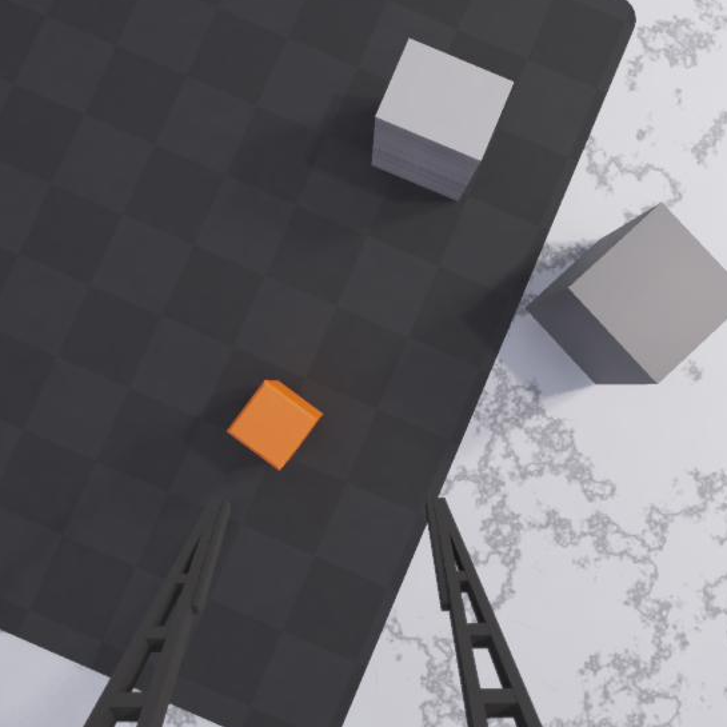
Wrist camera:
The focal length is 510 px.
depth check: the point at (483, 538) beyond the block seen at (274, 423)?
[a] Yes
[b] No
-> [a] Yes
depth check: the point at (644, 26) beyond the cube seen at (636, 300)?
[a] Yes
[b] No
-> [a] Yes
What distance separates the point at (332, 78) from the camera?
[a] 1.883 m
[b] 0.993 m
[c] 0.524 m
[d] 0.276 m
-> [d] 0.276 m
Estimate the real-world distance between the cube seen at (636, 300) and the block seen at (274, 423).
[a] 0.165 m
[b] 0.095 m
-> [a] 0.165 m
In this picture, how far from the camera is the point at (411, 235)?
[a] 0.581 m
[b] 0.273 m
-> [b] 0.273 m
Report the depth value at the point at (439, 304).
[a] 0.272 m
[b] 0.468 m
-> [a] 0.272 m
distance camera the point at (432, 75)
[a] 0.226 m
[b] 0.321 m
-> [a] 0.226 m
